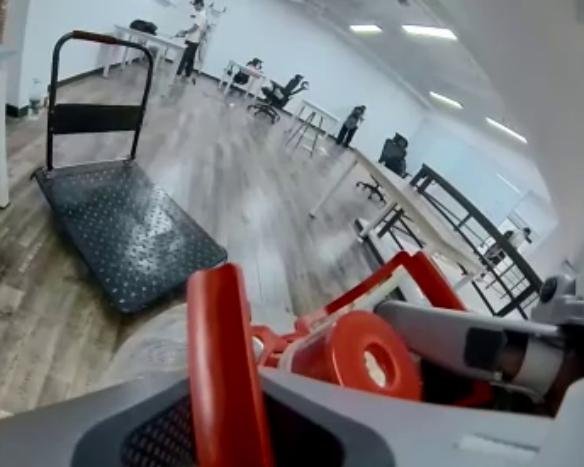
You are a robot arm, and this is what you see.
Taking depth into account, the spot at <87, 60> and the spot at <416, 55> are 731cm apart.
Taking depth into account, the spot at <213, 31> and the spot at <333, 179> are 474cm apart.
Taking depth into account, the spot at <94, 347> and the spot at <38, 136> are 157cm apart.
